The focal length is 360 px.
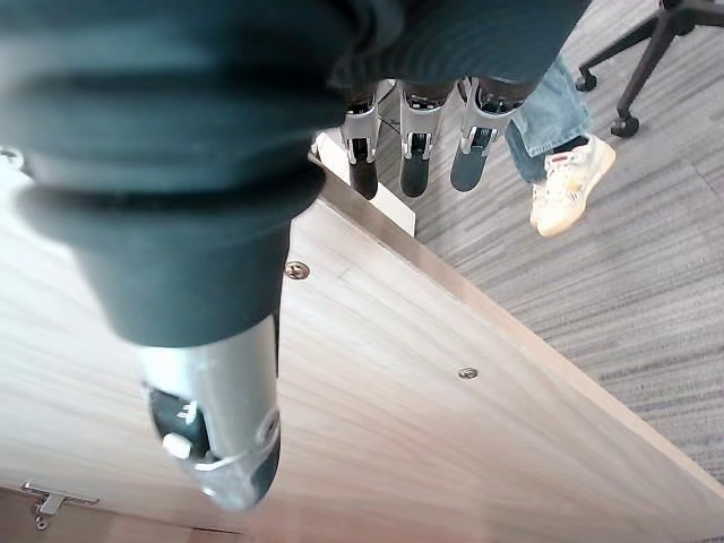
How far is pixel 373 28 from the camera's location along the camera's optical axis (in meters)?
0.058

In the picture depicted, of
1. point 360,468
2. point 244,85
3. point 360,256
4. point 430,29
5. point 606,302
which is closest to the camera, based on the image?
point 244,85

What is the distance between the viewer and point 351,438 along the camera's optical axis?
0.264 m

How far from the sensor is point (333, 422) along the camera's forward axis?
0.809 feet

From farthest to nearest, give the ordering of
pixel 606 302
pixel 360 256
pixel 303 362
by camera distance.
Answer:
pixel 606 302
pixel 303 362
pixel 360 256

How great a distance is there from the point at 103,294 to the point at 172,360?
1.6 centimetres

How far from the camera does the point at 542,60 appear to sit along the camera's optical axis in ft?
0.270

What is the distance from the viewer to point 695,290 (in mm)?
695

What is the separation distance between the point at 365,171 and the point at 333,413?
0.154m

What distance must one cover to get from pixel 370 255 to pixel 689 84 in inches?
45.01

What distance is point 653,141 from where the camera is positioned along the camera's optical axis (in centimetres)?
83.2

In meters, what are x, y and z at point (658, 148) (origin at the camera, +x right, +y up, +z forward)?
(0.724, 0.324, 0.821)

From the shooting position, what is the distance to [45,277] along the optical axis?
15.4 centimetres

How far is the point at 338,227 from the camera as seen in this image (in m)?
0.126

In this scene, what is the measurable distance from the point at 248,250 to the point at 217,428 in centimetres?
4.0

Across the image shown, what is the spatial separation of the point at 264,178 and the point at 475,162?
0.145m

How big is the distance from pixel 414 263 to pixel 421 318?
0.034 metres

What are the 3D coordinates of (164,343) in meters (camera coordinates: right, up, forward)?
(-0.032, -0.010, 0.063)

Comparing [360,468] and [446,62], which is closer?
[446,62]

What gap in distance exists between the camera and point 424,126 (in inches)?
6.40

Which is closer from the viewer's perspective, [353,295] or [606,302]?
[353,295]

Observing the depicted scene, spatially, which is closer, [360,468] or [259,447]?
[259,447]

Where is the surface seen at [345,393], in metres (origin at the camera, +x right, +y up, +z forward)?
(0.001, -0.063, 0.216)
